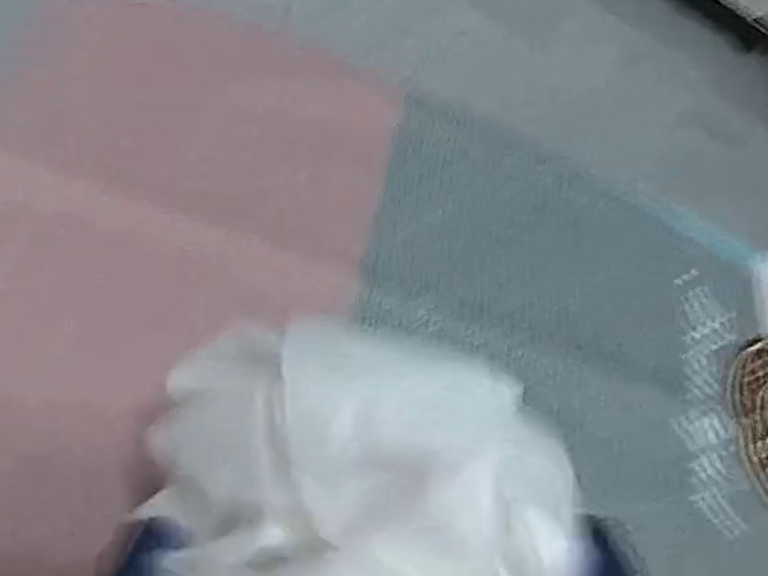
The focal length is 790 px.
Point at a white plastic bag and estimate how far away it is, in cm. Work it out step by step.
Pixel: (369, 497)
Edge pixels: (184, 547), (587, 547)
Span in pixels = 587 − 184 = 403 px
Real span ≈ 5.3 cm
Distance from the camera = focal length × real span / span in pixels = 790 × 5.3 / 403 = 10.4 cm
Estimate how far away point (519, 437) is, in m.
0.104
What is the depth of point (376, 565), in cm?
9.2
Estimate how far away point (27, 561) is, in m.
0.124
